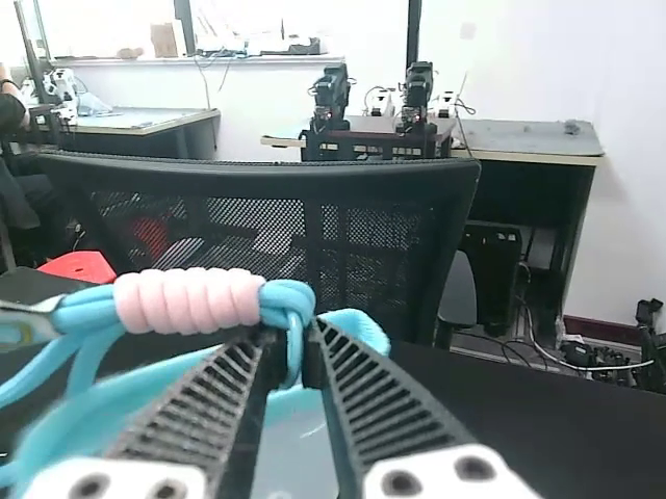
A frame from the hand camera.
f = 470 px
From where this photo was taken, how far away is the spot at pixel 380,33 (cm)? Number only.
Answer: 169
camera to the spot at pixel 517,205 distance pls
Report lengths in cm. Number only.
Answer: 150
Quick one: depth of the spot at pixel 188,89 (cm)? Number only.
Answer: 212
Which one is deeper in the image, the spot at pixel 646,71 or the spot at pixel 75,44?
Answer: spot at pixel 75,44
Estimate depth: the spot at pixel 656,86. Report lengths in cm. Number only.
Answer: 127
